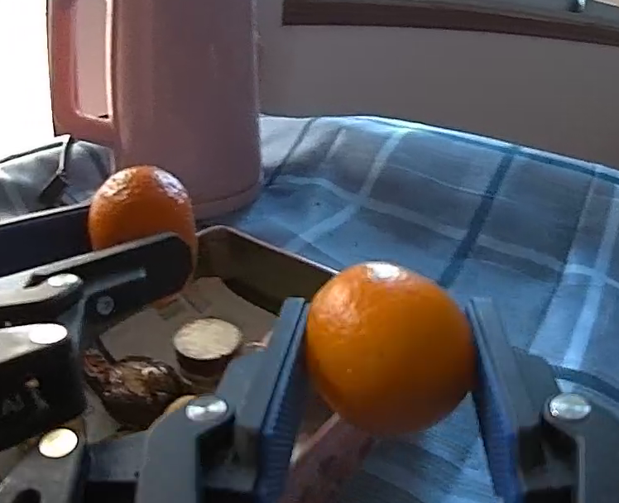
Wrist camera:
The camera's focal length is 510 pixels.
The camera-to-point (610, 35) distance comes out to 153.1 cm.
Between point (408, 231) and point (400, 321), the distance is 30.3 cm.
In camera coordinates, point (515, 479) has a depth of 6.8 cm.
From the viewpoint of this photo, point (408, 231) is 39.5 cm away.
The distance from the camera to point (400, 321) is 9.9 cm.
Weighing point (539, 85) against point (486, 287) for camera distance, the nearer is point (486, 287).
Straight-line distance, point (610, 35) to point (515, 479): 200.8 cm.
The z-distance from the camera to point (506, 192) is 38.8 cm.
